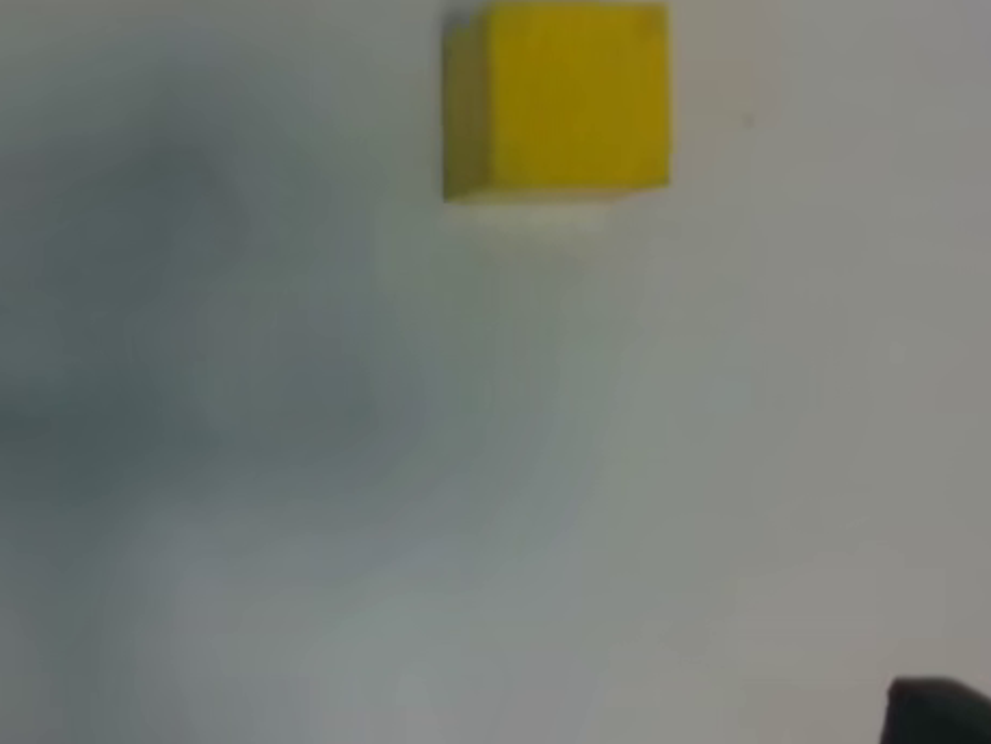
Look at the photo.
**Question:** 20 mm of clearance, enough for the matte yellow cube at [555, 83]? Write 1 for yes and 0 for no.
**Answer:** 0

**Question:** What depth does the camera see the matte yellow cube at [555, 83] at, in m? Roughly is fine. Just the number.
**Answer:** 0.28

